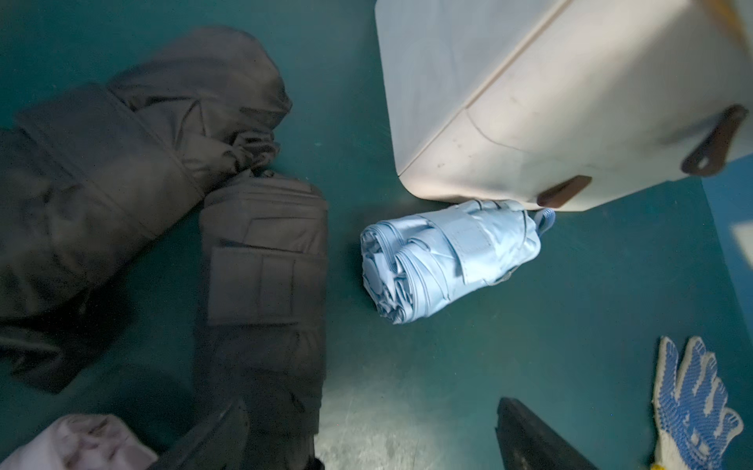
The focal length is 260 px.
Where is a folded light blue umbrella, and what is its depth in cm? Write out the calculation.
Location: (444, 260)
Edges: (449, 207), (469, 292)
Span in the image = sqrt((469 - 449)^2 + (292 - 207)^2) = 87 px
Physical span: about 5.3 cm
Distance from the camera = focal length * physical span / span in the image = 260 * 5.3 / 87 = 15.8 cm
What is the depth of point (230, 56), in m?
0.127
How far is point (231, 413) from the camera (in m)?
0.083
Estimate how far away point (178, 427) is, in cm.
12.7
